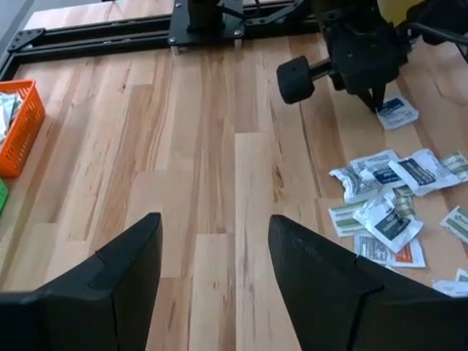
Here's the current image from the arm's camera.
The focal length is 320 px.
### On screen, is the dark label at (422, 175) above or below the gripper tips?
The dark label at (422, 175) appears above the gripper tips in the image.

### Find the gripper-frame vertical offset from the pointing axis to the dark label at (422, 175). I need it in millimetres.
Move the gripper 57 millimetres down.

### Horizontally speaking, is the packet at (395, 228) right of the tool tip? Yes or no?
Yes.

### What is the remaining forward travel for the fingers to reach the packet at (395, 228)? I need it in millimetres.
It's 183 millimetres.

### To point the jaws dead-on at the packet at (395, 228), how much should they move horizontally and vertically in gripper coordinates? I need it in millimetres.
Move 193 millimetres right and 100 millimetres down.

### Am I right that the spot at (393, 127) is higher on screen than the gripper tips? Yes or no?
Yes.

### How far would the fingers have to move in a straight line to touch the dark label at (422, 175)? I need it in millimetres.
roughly 329 millimetres

